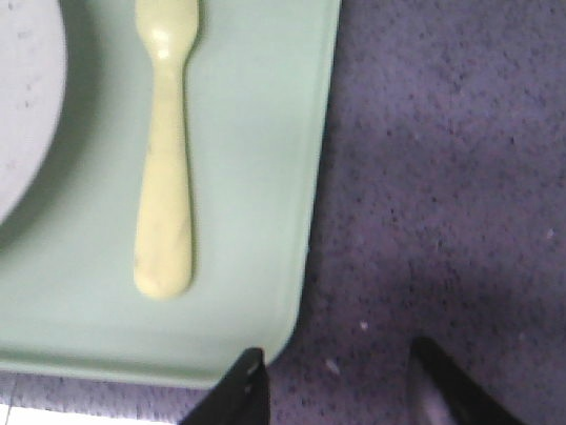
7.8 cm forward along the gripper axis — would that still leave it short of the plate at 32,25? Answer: Yes.
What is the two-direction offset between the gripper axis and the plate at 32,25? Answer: To line the gripper up with the plate at 32,25 in its own frame, it should move 5.0 in left and 3.1 in up.
